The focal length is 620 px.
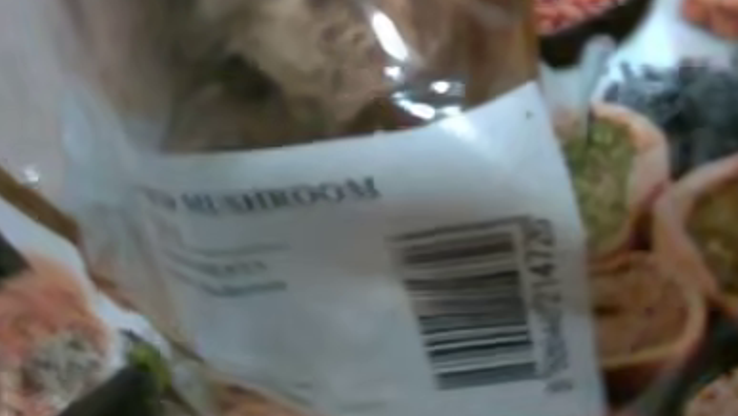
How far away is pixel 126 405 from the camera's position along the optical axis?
84mm

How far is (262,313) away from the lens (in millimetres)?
66

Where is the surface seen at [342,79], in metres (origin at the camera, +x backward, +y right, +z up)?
(-0.050, -0.002, 0.011)

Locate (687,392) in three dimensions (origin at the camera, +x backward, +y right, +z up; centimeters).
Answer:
(-6.2, 3.1, -1.8)

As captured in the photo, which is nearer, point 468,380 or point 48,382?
point 468,380

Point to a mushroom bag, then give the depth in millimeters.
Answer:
[336,262], 59 millimeters

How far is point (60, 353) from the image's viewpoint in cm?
11.3

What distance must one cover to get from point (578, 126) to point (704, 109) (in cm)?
1.1

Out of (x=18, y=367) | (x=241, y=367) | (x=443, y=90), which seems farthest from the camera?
(x=18, y=367)

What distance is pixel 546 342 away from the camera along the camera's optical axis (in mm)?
64

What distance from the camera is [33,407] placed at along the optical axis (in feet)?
0.380

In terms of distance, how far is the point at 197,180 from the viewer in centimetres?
5.7

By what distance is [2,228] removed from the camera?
108 mm

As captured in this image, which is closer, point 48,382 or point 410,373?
point 410,373

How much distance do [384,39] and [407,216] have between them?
0.052 ft

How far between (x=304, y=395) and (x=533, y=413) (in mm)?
26

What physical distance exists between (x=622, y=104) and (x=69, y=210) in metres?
0.089

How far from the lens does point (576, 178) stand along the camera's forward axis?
0.183 feet
